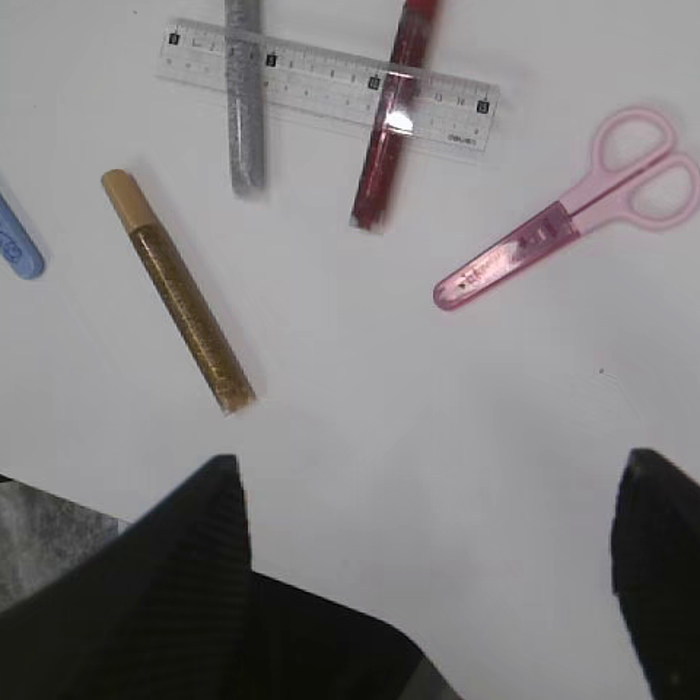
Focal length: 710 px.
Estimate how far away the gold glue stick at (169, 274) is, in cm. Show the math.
Real size ≈ 13.1 cm
Edges: (113, 171), (242, 408)
Apparent size = √((242 − 113)² + (408 − 171)²) = 270 px
Distance from the camera = focal length × real size ÷ apparent size = 710 × 13.1 ÷ 270 = 34.4 cm
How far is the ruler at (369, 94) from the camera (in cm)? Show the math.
Real size ≈ 16.1 cm
Edges: (160, 49), (492, 121)
Apparent size = √((492 − 160)² + (121 − 49)²) = 340 px
Distance from the camera = focal length × real size ÷ apparent size = 710 × 16.1 ÷ 340 = 33.6 cm
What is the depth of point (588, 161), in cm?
30.9
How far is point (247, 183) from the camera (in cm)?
33.2
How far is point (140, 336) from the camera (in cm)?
35.6
